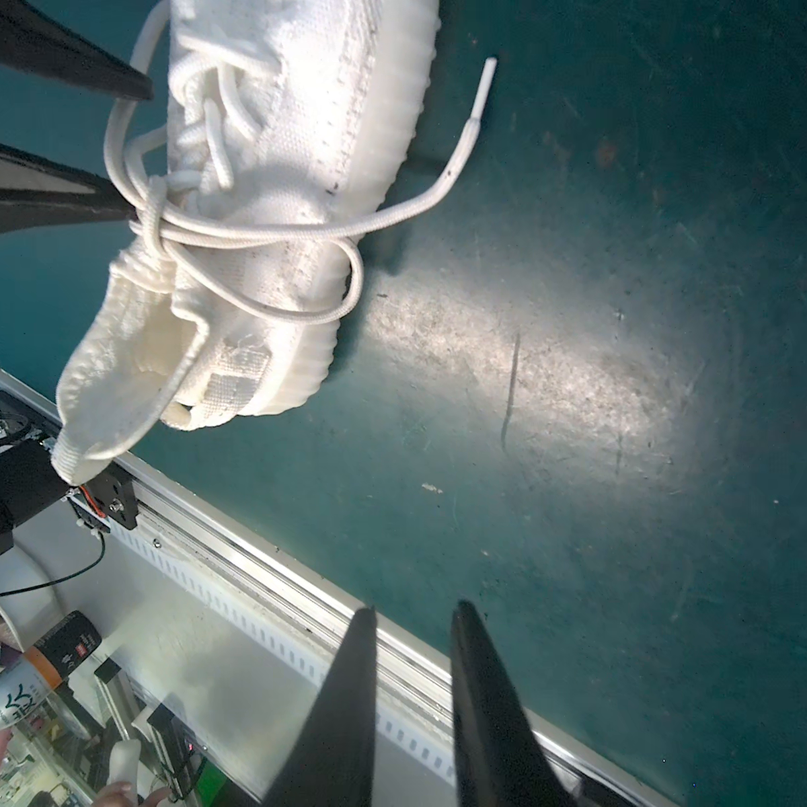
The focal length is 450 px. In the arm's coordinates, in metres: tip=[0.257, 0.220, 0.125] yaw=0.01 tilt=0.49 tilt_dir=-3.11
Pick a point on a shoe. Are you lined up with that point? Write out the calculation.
Shoe: pixel (296, 82)
Going straight down, the gripper lands at: (534, 380)
Offset right in the image ~ -0.080 m
Offset up in the image ~ 0.098 m
Image right, in the arm's axes = (cos(yaw), sin(yaw)) = (cos(0.01), sin(0.01)) = (1.000, 0.010)
Image up, in the arm's axes = (-sin(yaw), cos(yaw)) = (-0.010, 1.000)
Move = offset right * image right + offset up * image up = -0.080 * (1.000, 0.010) + 0.098 * (-0.010, 1.000) = (-0.081, 0.097) m
Target = tip + move = (0.257, 0.220) + (-0.081, 0.097) = (0.176, 0.317) m
Length of the move = sqrt((-0.081)**2 + 0.097**2) = 0.126 m
Lined up (within 0.02 m)? 0.126 >= 0.02, so no
